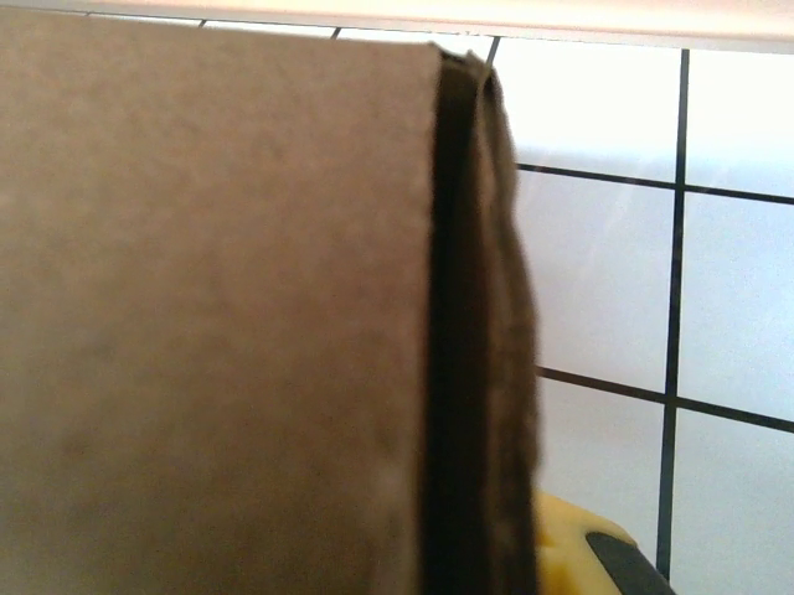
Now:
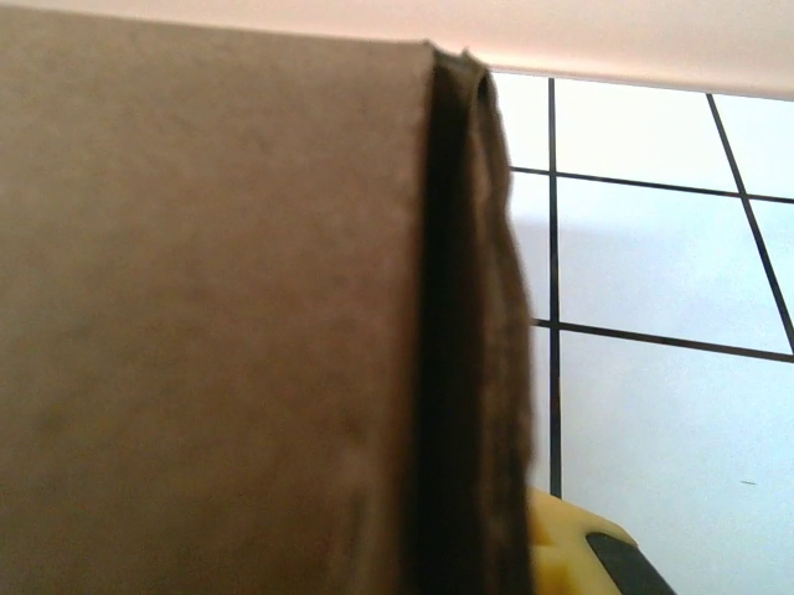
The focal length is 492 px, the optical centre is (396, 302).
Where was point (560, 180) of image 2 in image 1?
[689, 197]
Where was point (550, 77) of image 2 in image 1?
[684, 47]
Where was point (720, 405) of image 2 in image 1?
out of view
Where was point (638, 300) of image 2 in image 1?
[787, 373]
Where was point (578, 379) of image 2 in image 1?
[698, 479]
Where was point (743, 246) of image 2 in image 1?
out of view
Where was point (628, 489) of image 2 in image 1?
out of view
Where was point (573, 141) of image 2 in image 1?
[710, 141]
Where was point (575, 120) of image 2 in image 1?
[714, 110]
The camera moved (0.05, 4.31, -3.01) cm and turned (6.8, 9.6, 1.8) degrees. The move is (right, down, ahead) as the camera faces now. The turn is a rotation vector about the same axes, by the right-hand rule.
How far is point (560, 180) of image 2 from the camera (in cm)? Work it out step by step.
In image 1: (689, 197)
Lens distortion: small
Corrected for the turn = (689, 197) rotated by (-6.8, -9.6, -1.8) degrees = (580, 256)
Disparity in y = 256 − 180 = 76 px
Pixels from centre = 256 − 302 = -46 px
Depth = (focal length × move down − pixels from centre × move ahead) / disparity = (492 × 4.31 − (-46) × (-3.01)) / 76 = (2120.52 − 138.46) / 76 = 1982.06 / 76 = 26.1 cm
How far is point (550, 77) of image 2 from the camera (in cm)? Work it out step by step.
In image 1: (684, 47)
Lens distortion: small
Corrected for the turn = (684, 47) rotated by (-6.8, -9.6, -1.8) degrees = (565, 126)
Disparity in y = 126 − 77 = 49 px
Pixels from centre = 126 − 302 = -176 px
Depth = (focal length × move down − pixels from centre × move ahead) / disparity = (492 × 4.31 − (-176) × (-3.01)) / 49 = (2120.52 − 529.76) / 49 = 1590.76 / 49 = 32.5 cm
